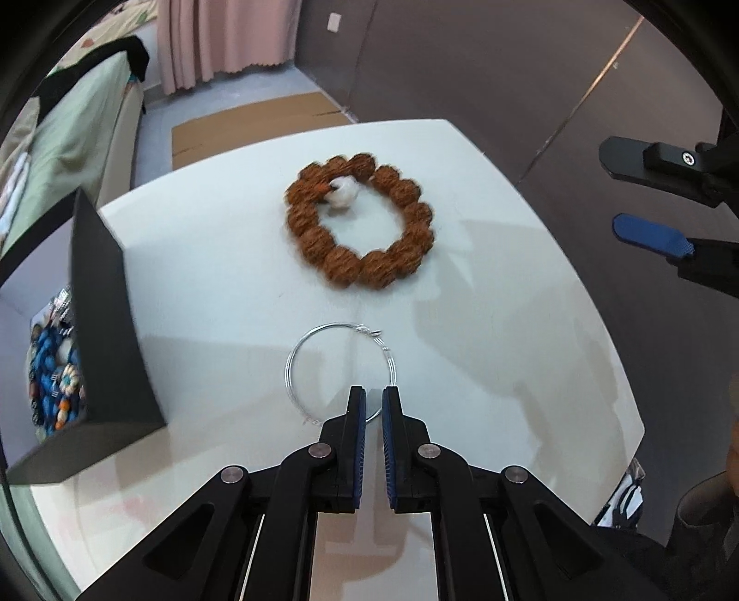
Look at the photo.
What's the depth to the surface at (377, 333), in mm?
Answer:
It's about 140 mm away.
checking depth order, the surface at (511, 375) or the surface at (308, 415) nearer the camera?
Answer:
the surface at (308, 415)
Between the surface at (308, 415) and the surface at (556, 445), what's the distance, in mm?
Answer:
About 149 mm, straight-line.
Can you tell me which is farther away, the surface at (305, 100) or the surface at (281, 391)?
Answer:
My answer is the surface at (305, 100).
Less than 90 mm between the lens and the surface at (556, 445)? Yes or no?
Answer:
no
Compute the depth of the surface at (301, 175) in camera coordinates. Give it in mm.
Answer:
About 146 mm from the camera.
